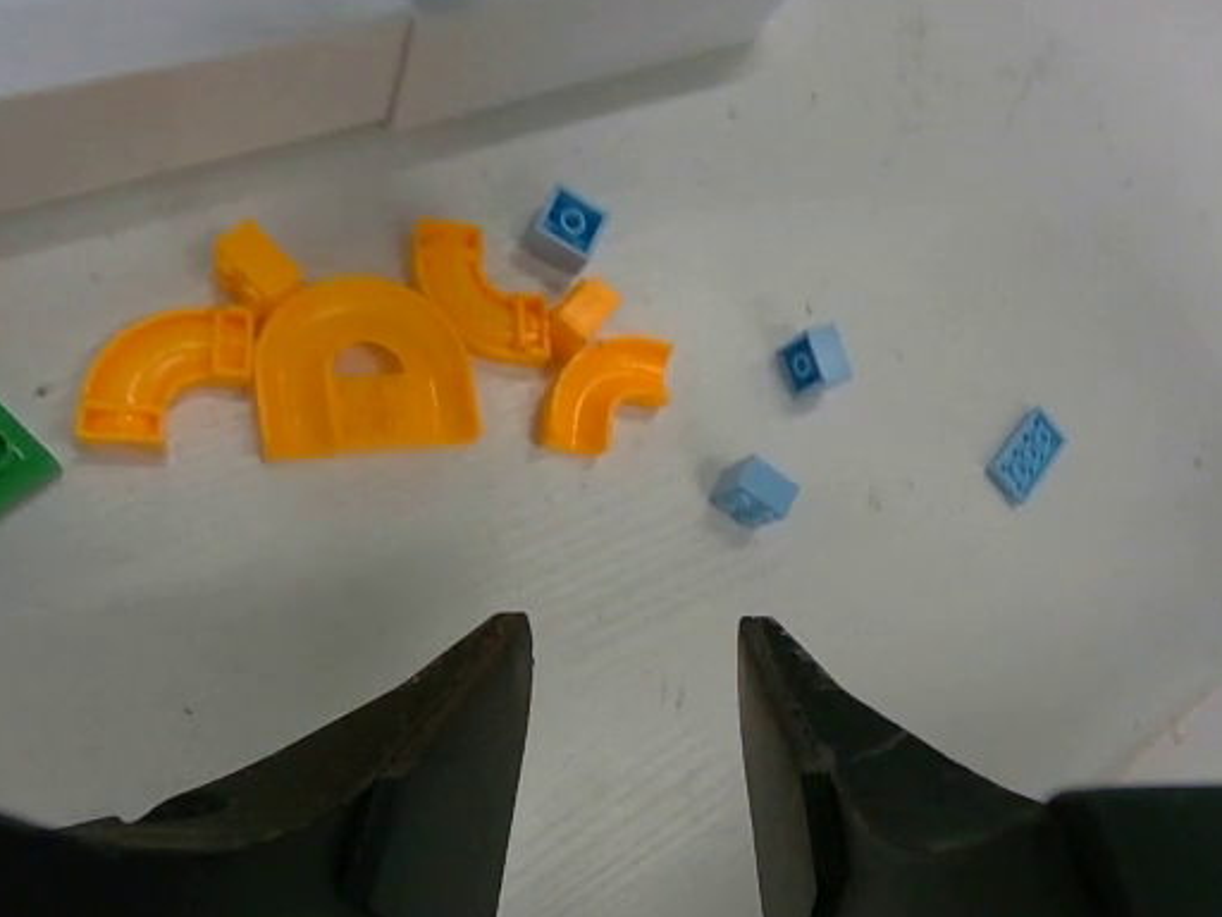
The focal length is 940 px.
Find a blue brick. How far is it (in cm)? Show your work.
Location: (812, 359)
Edge pixels: (783, 370), (844, 350)
Apparent size = √((844 - 783)² + (370 - 350)²) = 64 px
True size ≈ 1.9 cm
Distance = focal length · true size / apparent size = 940 · 1.9 / 64 = 27.9 cm
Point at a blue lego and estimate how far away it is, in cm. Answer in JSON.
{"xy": [1037, 442], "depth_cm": 30.3}
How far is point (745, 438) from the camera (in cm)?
25.9
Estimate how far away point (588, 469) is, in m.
0.237
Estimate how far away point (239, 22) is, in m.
0.217
